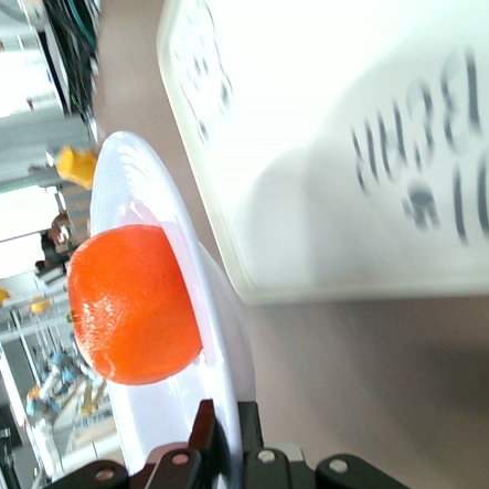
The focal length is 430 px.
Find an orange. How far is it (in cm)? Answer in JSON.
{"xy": [136, 328], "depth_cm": 16.3}
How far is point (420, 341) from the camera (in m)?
0.228
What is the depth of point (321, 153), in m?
0.249
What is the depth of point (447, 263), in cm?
19.0
